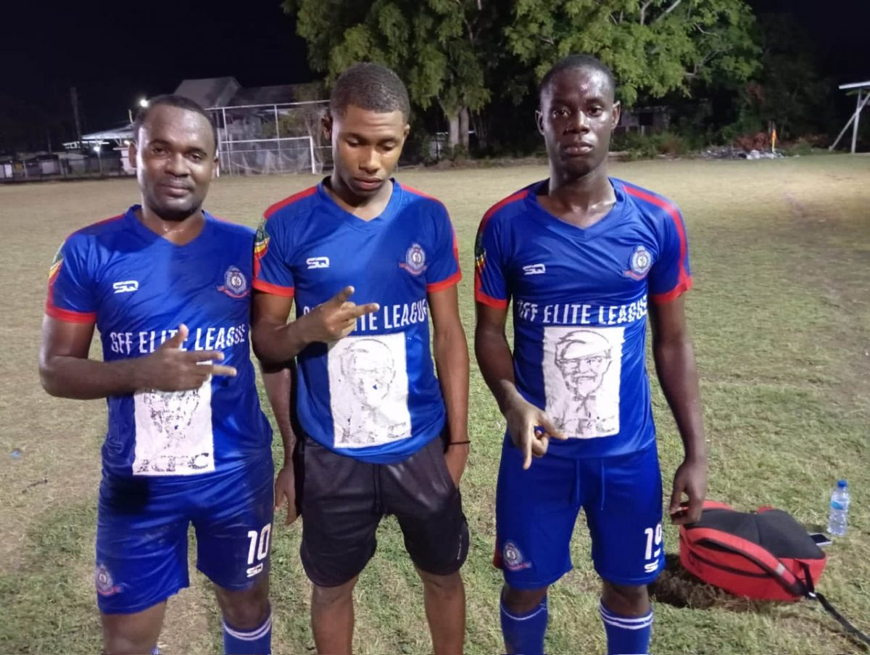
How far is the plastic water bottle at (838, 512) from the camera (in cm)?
355.9
